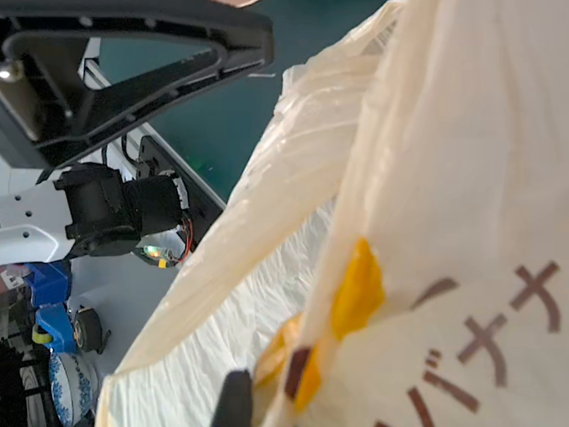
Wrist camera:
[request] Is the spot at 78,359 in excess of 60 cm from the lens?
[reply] Yes
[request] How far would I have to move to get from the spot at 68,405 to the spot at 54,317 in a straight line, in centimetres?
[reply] ~16.1 cm
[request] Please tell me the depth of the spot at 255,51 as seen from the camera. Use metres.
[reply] ~0.145 m
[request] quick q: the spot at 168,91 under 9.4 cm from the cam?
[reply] No
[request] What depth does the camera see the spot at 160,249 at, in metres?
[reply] ~0.603 m
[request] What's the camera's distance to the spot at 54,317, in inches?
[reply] ~39.3 in
